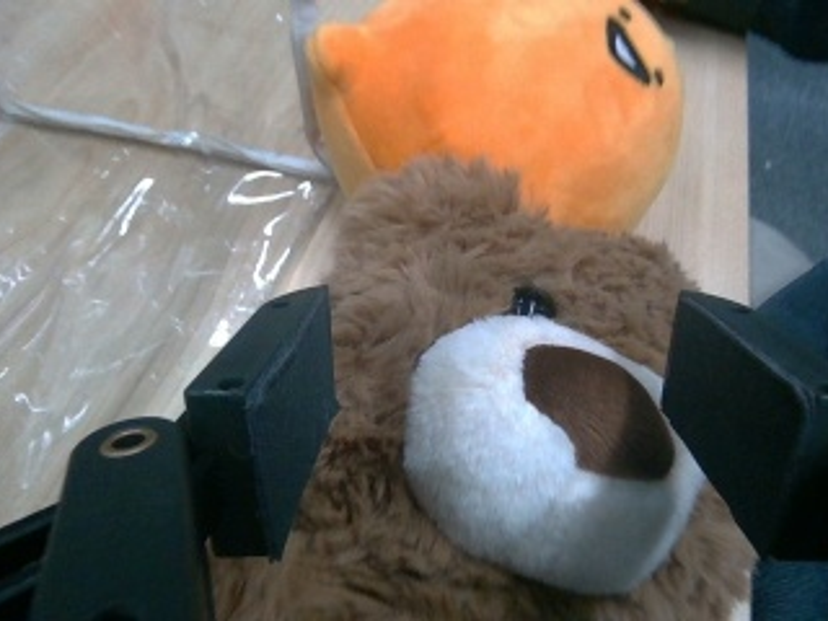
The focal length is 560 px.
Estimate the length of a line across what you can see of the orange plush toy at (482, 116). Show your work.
Real span ≈ 13.7 cm
Opposite edges: (319, 116), (679, 116)
Span in the image = 679 - 319 = 360 px
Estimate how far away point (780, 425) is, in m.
0.072
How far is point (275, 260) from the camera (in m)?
0.266
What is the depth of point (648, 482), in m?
0.099
